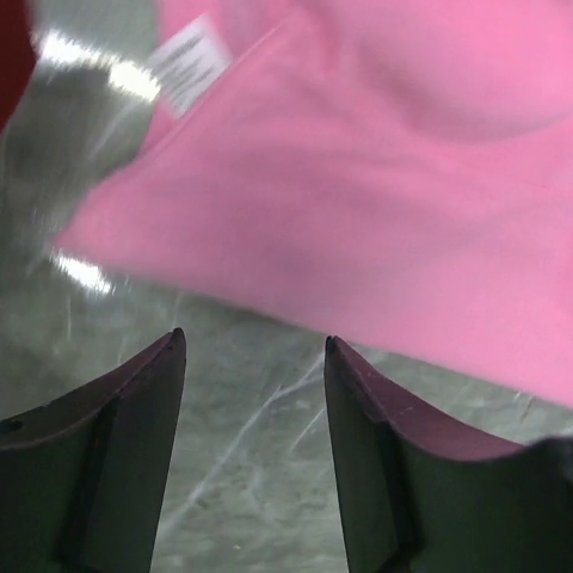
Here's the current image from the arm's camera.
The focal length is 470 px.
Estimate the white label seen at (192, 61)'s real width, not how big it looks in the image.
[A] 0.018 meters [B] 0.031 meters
B
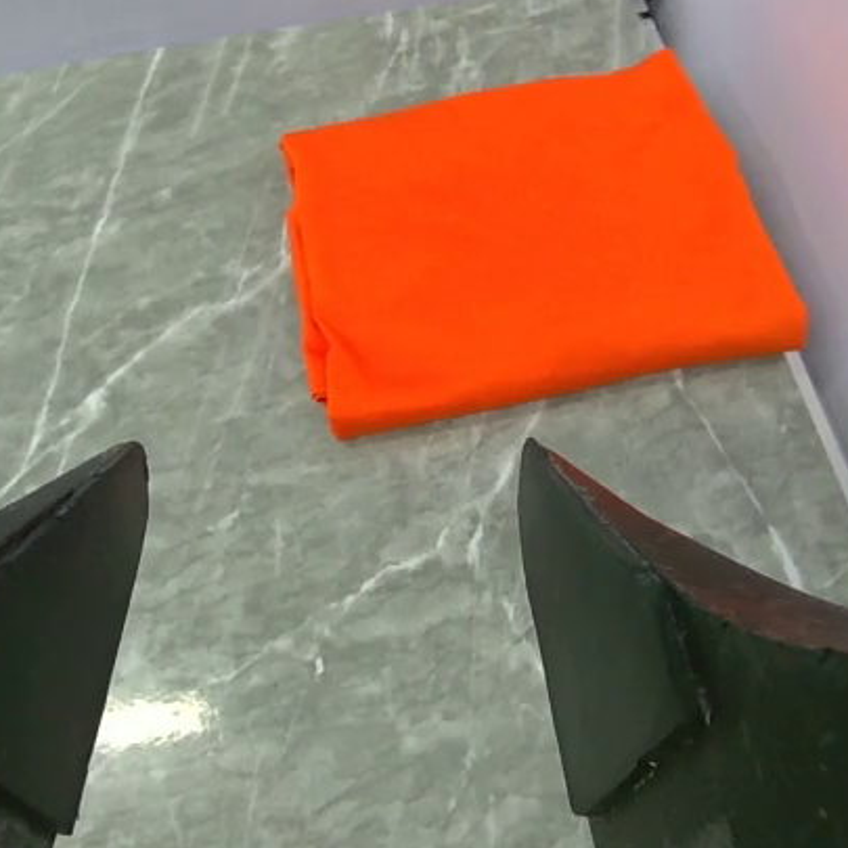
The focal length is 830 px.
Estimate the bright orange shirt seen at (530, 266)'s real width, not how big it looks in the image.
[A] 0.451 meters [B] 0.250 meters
B
